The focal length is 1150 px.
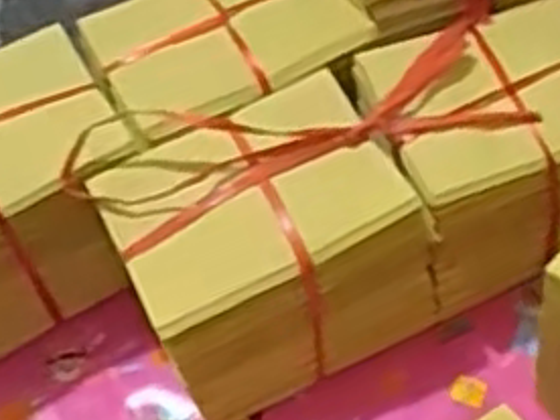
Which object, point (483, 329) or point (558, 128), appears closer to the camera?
point (558, 128)

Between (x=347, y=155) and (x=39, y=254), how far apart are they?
0.201m

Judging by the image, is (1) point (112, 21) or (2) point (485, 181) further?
(1) point (112, 21)

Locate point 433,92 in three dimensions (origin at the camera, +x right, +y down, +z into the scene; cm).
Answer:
(9.2, -7.1, 68.7)

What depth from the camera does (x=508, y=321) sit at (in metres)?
0.779

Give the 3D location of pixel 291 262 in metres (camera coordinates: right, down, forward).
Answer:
(0.006, 0.029, 0.636)

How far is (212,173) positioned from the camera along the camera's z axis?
2.183ft

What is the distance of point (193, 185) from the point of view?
2.177 feet

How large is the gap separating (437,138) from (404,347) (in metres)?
0.146

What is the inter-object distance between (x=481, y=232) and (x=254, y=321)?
0.491 feet

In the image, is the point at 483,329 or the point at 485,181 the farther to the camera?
the point at 483,329

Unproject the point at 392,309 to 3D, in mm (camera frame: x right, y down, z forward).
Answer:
(69, 61, 705)

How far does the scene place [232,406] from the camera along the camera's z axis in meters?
0.707

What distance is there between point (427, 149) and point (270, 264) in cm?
12.1

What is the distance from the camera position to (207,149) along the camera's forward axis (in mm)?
663

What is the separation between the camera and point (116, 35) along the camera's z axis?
0.740 meters

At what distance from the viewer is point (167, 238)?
2.171ft

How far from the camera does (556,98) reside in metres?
0.675

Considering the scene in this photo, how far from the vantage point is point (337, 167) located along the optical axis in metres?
0.677

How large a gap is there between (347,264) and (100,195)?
151 mm

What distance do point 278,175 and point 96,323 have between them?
185mm
